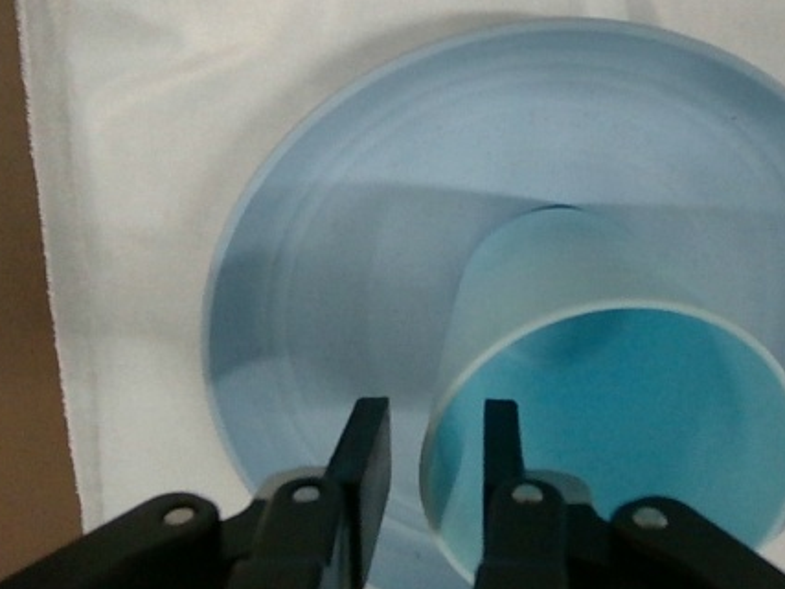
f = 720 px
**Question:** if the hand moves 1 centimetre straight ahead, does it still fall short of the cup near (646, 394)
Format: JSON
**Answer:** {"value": true}

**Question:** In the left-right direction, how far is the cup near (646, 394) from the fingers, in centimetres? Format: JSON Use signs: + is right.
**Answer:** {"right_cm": 5.6}

